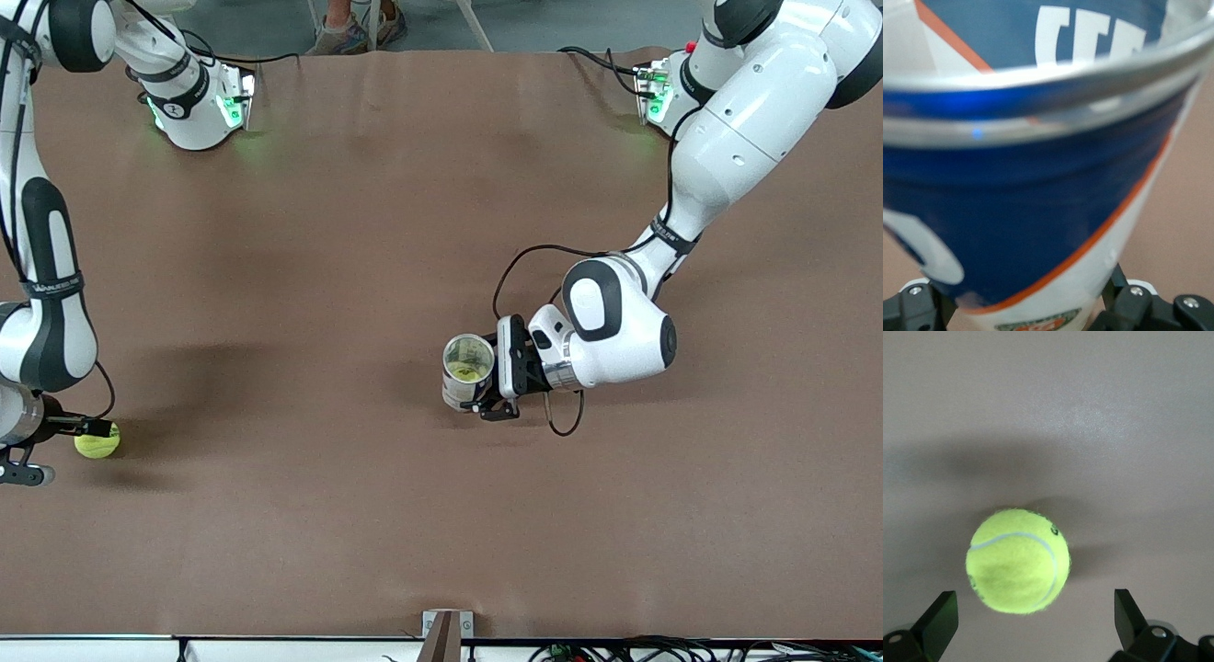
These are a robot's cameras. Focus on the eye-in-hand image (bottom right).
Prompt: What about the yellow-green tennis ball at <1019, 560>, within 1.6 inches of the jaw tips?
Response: yep

